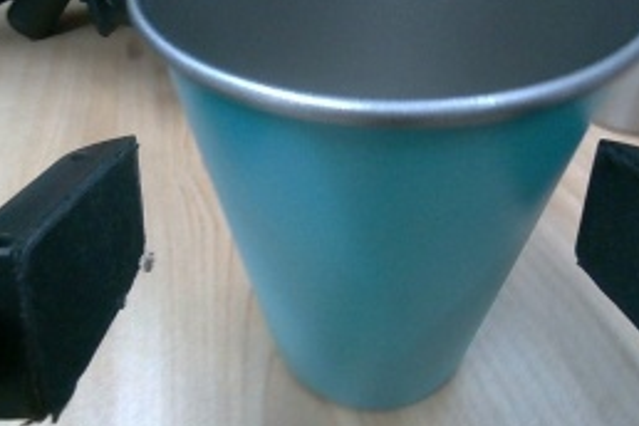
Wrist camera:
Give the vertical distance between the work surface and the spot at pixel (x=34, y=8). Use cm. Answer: 2.1 cm
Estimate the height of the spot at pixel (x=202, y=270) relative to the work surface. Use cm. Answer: 0.0 cm
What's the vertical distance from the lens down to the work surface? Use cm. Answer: 14.9 cm
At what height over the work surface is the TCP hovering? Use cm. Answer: 7.0 cm
